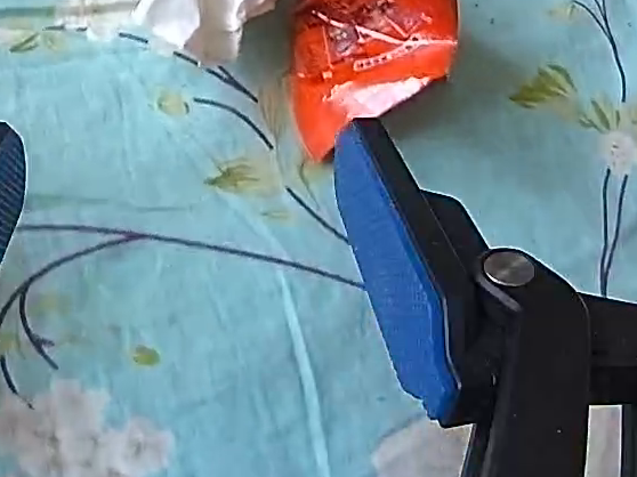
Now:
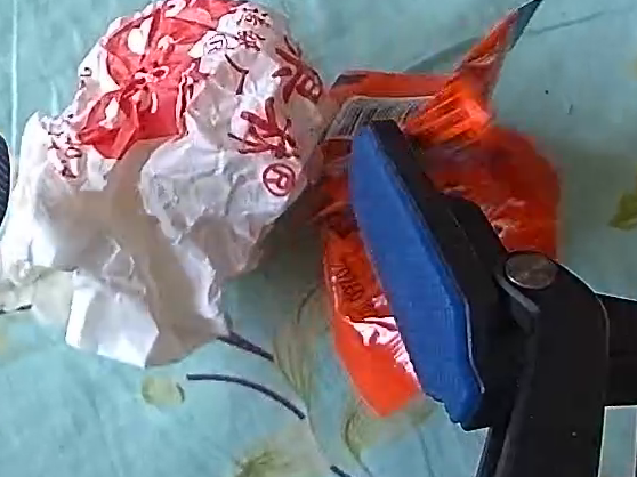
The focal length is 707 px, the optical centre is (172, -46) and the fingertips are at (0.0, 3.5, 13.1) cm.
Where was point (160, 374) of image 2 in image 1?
[177, 88]
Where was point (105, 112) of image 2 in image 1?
out of view
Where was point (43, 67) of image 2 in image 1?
out of view
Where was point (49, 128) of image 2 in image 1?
out of view
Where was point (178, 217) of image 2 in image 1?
out of view
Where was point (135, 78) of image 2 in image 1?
out of view
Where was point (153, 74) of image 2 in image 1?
out of view
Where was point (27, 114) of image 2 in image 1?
out of view
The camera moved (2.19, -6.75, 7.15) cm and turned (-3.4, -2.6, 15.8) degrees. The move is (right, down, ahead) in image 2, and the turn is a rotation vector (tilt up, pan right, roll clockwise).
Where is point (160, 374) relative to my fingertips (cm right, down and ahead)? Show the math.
Match in image 1: (177, 88)
Lens distortion: too large to triangulate
Depth ≈ 13.6 cm
Right of the camera ≈ -0.3 cm
Down from the camera ≈ 9.3 cm
From the fingertips = (right, down, depth) - fingertips = (-0.3, 9.3, 13.6) - (0.0, 3.5, 13.1) = (-0.3, 5.8, 0.5) cm
Is that point where the fingertips would close? no
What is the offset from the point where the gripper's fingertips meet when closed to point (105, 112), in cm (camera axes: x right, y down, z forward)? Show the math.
Match in image 1: out of view, so can't triangulate
Depth ≈ 13.6 cm
Right of the camera = (x - centre x) × depth / focal length = (105 - 172) × 13.6 / 707 = -1.3 cm
Down from the camera = (y - centre y) × depth / focal length = (112 - (-46)) × 13.6 / 707 = 3.0 cm
From the fingertips = (right, down, depth) - fingertips = (-1.3, 3.0, 13.6) - (0.0, 3.5, 13.1) = (-1.3, -0.5, 0.5) cm
Is that point where the fingertips would close? maybe
